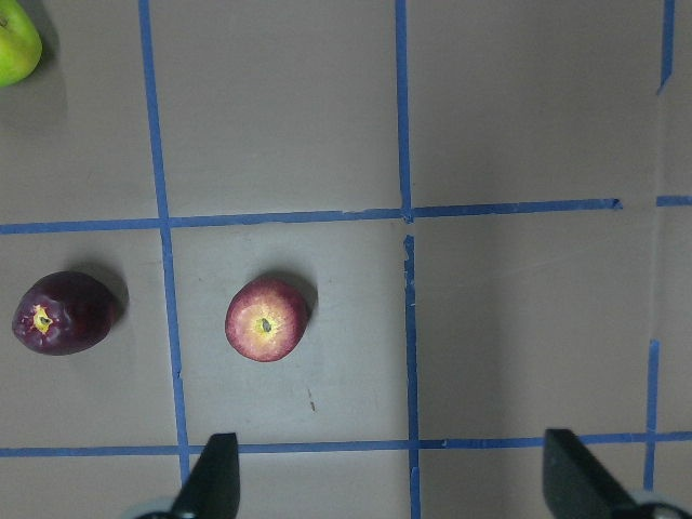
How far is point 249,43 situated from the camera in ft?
1.538

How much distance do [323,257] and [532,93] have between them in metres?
0.250

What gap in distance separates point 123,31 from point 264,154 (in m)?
0.173

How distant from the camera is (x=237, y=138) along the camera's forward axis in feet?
1.579

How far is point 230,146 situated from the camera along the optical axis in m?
0.483

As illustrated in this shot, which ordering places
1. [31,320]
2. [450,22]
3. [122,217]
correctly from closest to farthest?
1. [31,320]
2. [450,22]
3. [122,217]

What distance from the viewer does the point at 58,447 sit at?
53.2 cm

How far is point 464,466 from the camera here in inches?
20.45

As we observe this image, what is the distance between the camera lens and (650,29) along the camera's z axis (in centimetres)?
45.5

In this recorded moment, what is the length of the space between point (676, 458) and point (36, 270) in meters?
0.680

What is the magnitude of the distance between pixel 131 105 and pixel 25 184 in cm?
13.4

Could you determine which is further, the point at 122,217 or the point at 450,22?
the point at 122,217

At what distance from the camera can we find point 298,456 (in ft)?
1.719

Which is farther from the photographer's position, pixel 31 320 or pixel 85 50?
pixel 85 50

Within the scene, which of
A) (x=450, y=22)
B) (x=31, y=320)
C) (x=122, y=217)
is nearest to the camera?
(x=31, y=320)

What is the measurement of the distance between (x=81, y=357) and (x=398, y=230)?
0.350 meters

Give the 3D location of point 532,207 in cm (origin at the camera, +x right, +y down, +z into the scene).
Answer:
(17.6, -5.2, 48.0)

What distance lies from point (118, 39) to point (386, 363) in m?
0.406

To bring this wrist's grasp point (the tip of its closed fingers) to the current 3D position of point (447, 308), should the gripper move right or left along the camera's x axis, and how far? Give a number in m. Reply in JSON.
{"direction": "right", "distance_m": 0.085}

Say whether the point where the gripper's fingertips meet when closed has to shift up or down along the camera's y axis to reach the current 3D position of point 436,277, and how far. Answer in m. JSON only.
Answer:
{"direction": "up", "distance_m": 0.042}

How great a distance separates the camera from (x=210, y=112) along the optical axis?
0.479 m

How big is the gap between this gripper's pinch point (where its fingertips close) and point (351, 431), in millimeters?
377

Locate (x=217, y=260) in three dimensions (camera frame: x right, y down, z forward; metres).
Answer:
(-0.130, -0.001, 0.499)

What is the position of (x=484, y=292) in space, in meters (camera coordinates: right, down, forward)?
(0.134, 0.030, 0.494)

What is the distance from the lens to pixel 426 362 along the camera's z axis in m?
0.506

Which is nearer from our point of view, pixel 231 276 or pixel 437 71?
pixel 437 71

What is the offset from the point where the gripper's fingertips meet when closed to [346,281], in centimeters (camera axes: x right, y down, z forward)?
(-1.5, -3.7, 33.7)
